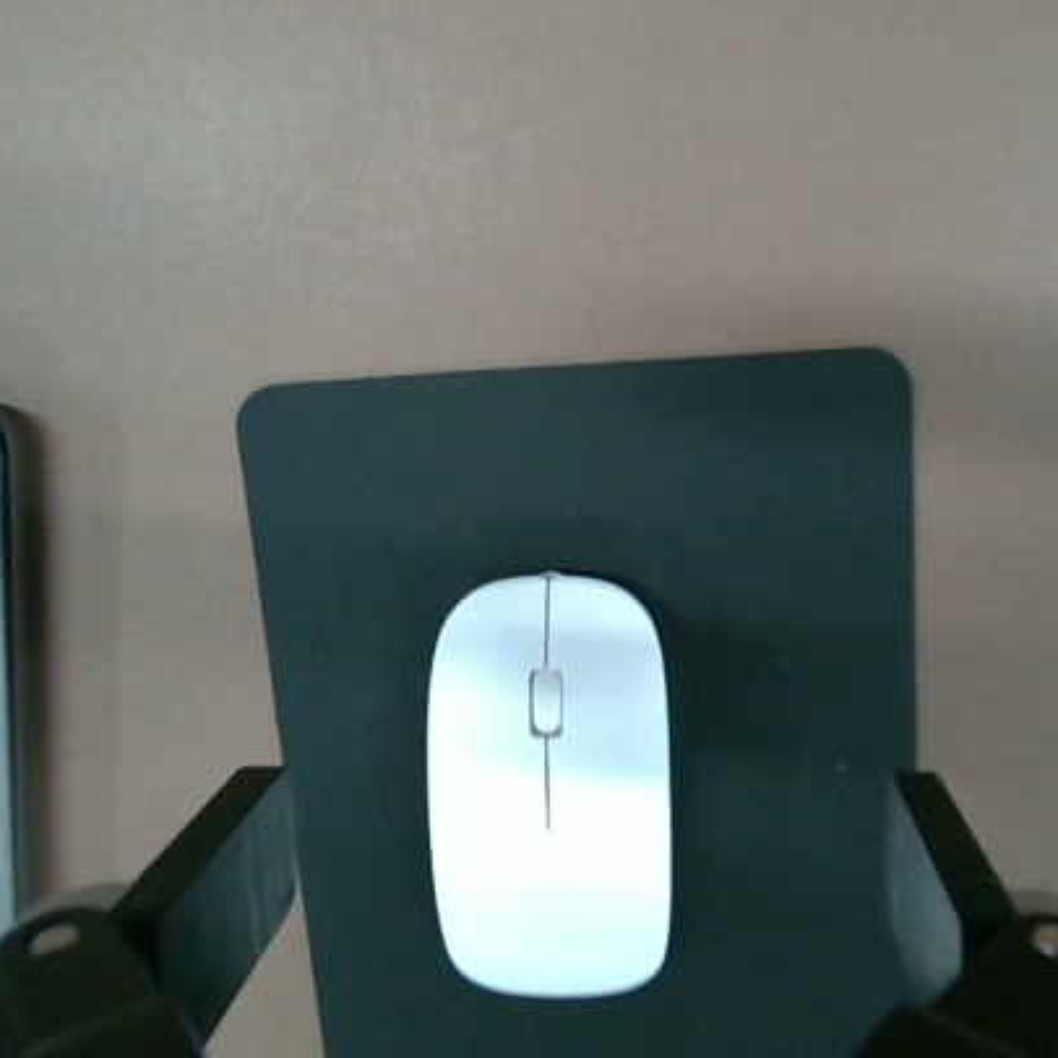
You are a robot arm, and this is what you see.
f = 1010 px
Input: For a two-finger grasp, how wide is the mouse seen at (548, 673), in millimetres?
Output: 58 millimetres.
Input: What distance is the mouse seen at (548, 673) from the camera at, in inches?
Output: 9.4 inches.
